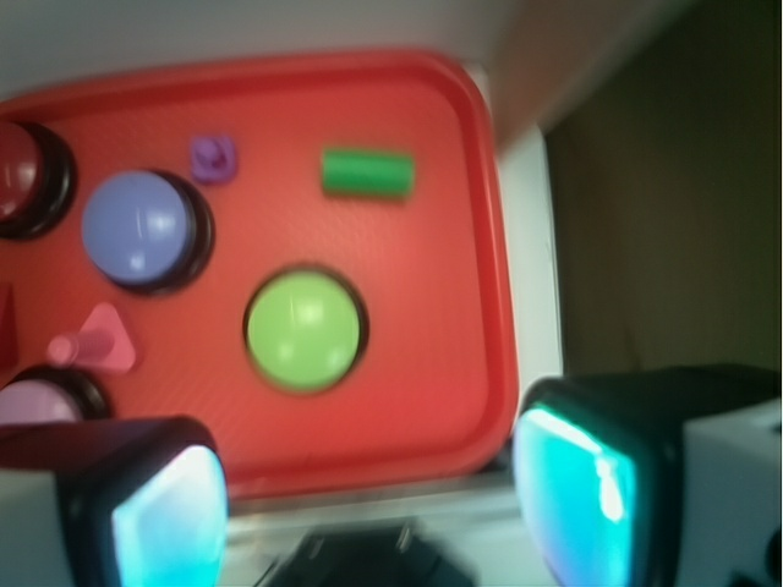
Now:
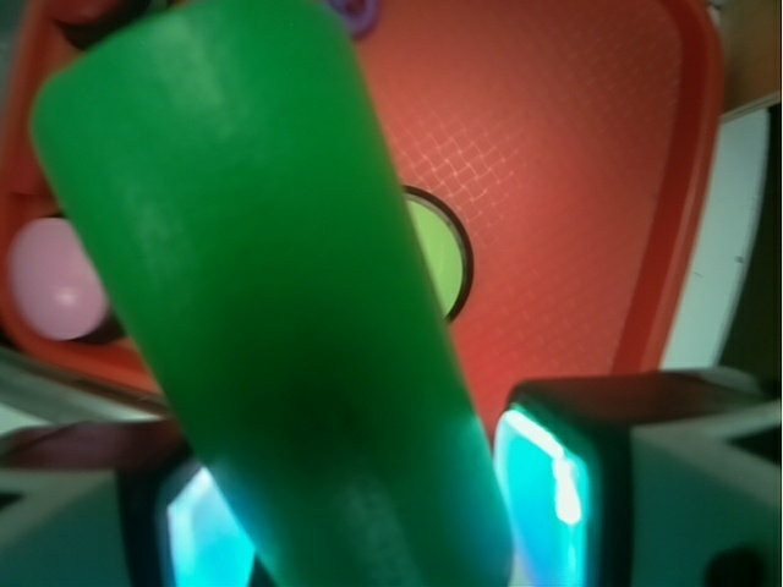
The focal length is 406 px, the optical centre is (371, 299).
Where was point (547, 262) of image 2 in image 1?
[415, 294]
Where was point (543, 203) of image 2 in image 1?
[397, 255]
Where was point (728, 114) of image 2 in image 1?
[502, 150]
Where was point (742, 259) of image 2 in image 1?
[551, 243]
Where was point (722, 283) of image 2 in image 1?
[543, 264]
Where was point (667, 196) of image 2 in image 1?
[478, 222]
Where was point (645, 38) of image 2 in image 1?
[428, 119]
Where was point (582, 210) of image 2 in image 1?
[425, 251]
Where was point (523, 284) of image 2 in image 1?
[404, 315]
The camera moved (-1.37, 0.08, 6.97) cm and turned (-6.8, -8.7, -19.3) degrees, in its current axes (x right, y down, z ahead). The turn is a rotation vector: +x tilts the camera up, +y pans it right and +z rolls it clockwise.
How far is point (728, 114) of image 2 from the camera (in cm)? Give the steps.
Match in image 1: (502, 150)
Lens distortion: too large to triangulate
Estimated depth ~ 18.9 cm
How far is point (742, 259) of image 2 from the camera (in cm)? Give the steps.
Match in image 1: (551, 243)
Lens distortion: too large to triangulate
Estimated depth ~ 20.8 cm
